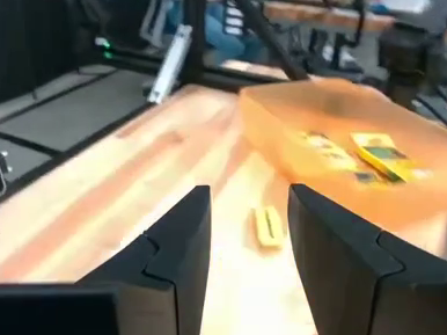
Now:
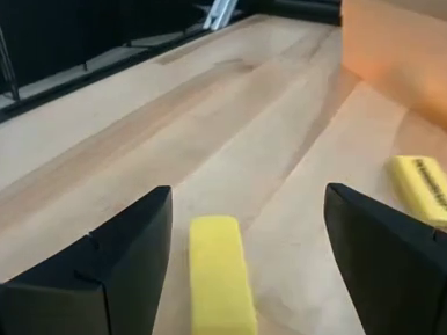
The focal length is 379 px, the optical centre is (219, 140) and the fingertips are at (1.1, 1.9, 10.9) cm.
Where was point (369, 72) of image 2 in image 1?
[258, 144]
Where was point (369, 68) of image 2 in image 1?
[258, 141]
